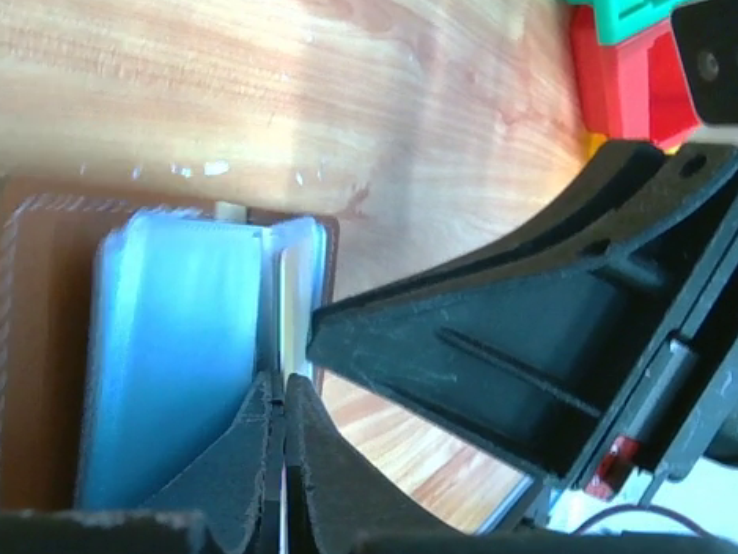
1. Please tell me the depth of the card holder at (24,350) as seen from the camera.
About 111 mm.
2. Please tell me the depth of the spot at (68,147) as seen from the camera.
About 128 mm.
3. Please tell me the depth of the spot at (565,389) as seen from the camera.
About 191 mm.
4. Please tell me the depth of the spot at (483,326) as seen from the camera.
About 190 mm.
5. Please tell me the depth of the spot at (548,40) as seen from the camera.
About 406 mm.
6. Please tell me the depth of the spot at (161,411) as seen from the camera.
About 116 mm.
